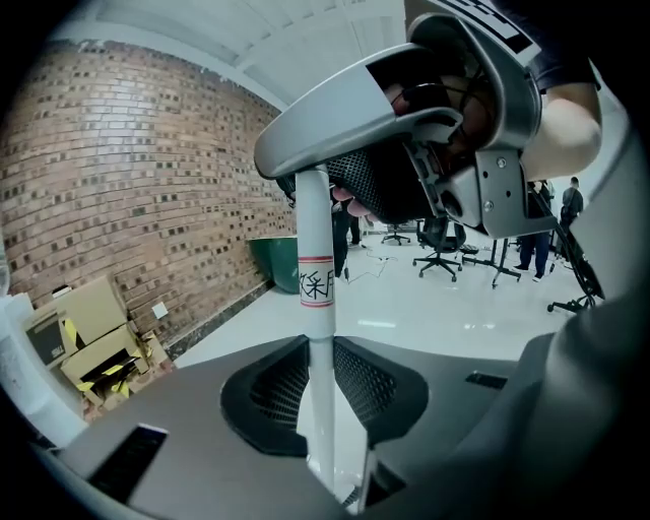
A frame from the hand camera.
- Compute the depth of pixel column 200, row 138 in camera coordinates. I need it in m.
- Maybe 0.922m.
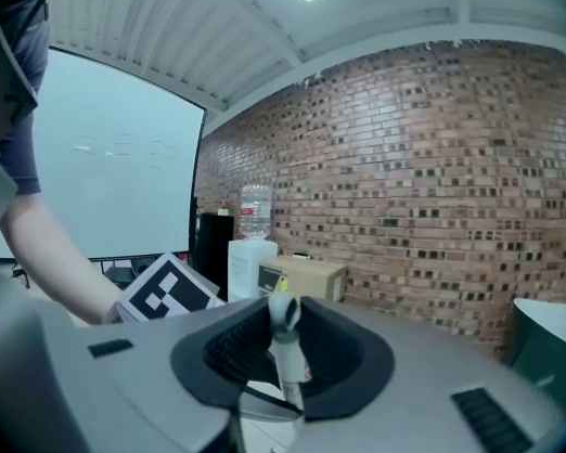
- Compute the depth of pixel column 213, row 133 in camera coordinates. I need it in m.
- Maybe 2.390m.
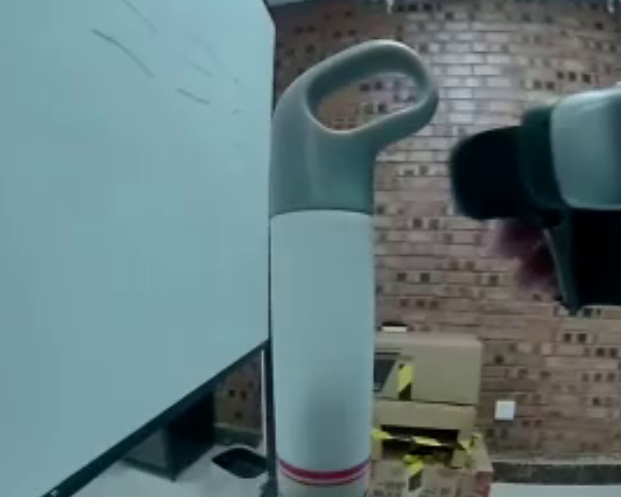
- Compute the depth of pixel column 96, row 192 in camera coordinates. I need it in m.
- Maybe 0.343m.
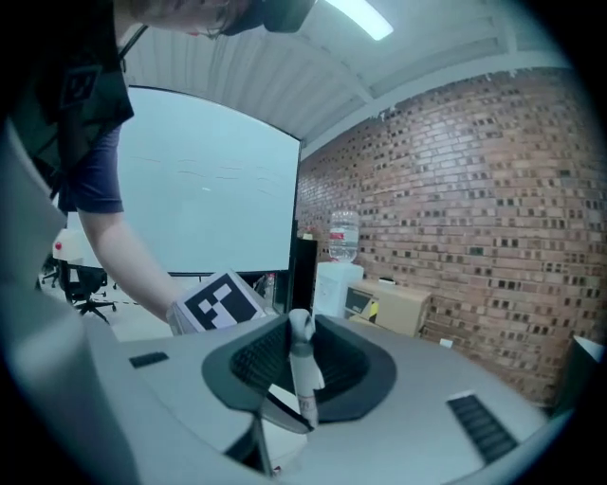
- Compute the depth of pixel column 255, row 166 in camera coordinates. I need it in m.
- Maybe 0.716m.
